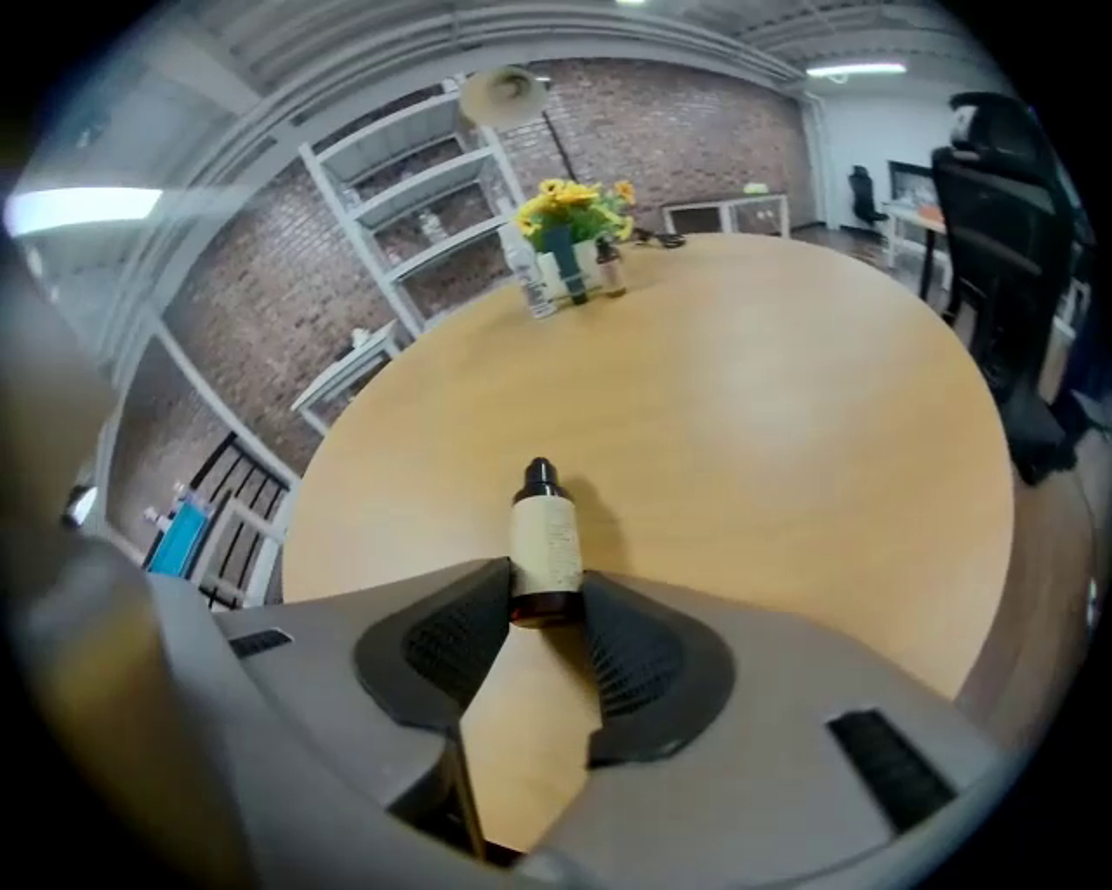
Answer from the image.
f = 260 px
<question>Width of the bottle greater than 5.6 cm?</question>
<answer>No</answer>
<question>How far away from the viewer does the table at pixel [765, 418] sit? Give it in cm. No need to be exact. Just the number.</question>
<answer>13</answer>
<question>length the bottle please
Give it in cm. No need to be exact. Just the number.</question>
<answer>7</answer>
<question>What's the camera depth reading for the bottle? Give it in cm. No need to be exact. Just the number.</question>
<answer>11</answer>
